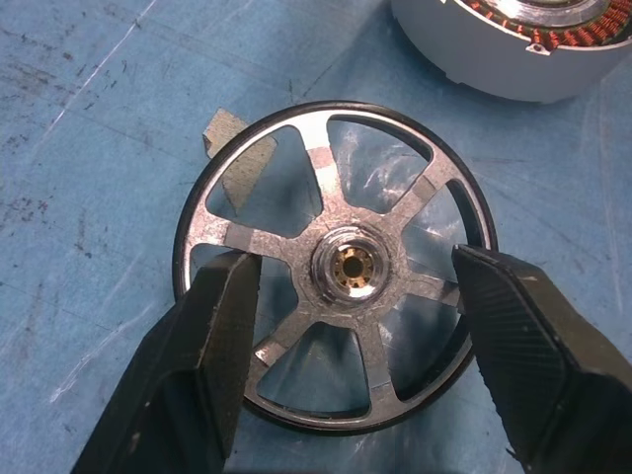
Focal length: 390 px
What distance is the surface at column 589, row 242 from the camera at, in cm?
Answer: 13.5
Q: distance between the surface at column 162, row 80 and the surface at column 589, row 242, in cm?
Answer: 16.1
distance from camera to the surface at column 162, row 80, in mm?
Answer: 136
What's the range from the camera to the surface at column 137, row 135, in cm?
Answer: 12.9
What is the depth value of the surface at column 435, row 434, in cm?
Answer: 11.1
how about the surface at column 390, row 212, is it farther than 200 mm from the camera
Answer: No
